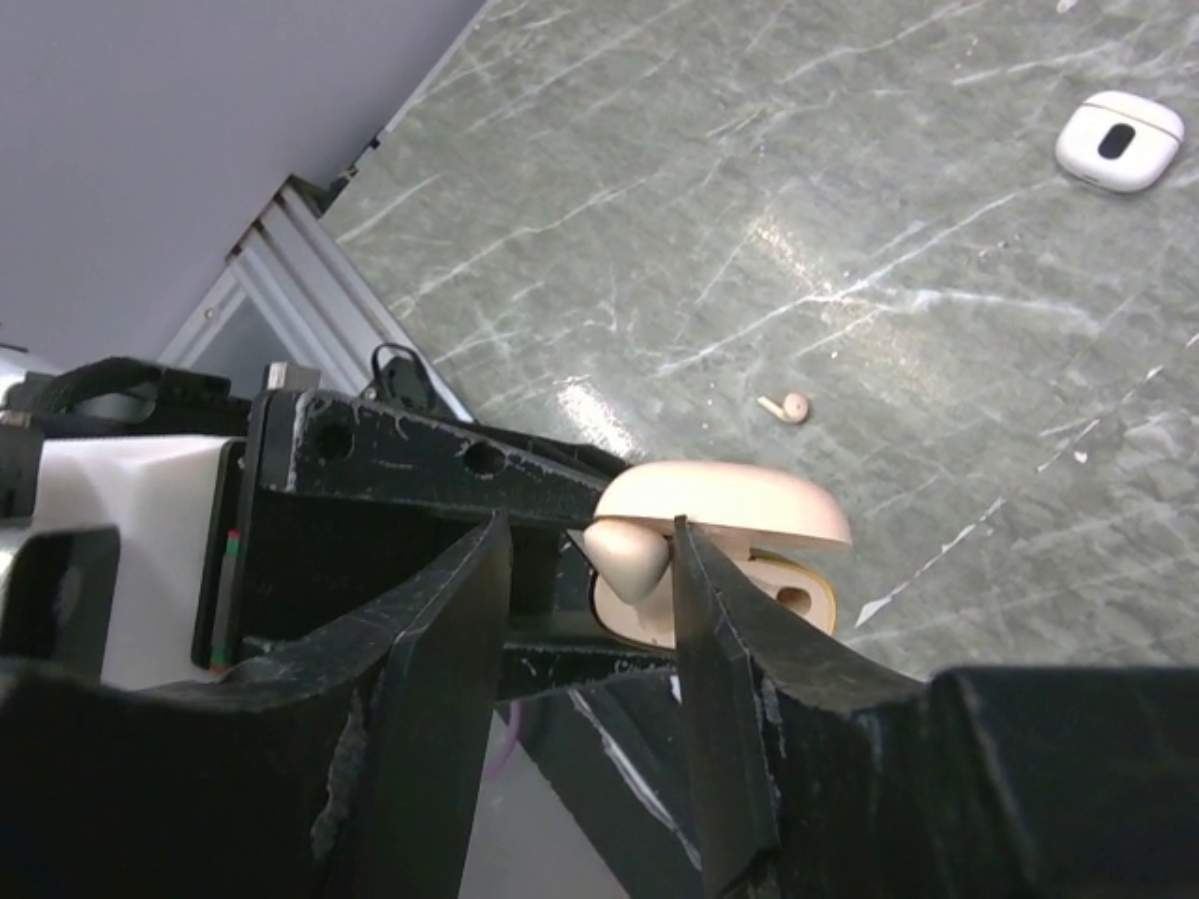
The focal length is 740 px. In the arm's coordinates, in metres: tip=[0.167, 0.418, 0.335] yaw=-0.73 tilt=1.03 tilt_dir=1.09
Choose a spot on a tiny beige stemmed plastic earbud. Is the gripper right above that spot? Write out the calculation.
Tiny beige stemmed plastic earbud: at (793, 411)
Where the gripper would land: (587, 536)
Offset right in the image ≈ -0.009 m (measured in the arm's xy plane; from this camera angle, the point appears right of the landing spot)
Offset up in the image ≈ 0.071 m
Image right, in the arm's axes = (cos(yaw), sin(yaw)) = (cos(-0.73), sin(-0.73)) = (0.745, -0.667)
Image up, in the arm's axes = (-sin(yaw), cos(yaw)) = (0.667, 0.745)
Move = offset right × image right + offset up × image up = -0.009 × (0.745, -0.667) + 0.071 × (0.667, 0.745) = (0.041, 0.059) m
Goal = tip + move = (0.167, 0.418) + (0.041, 0.059) = (0.208, 0.477) m
Length of the move = √(0.041² + 0.059²) = 0.072 m
Lined up (within 0.02 m)? 0.072 ≥ 0.02, so no
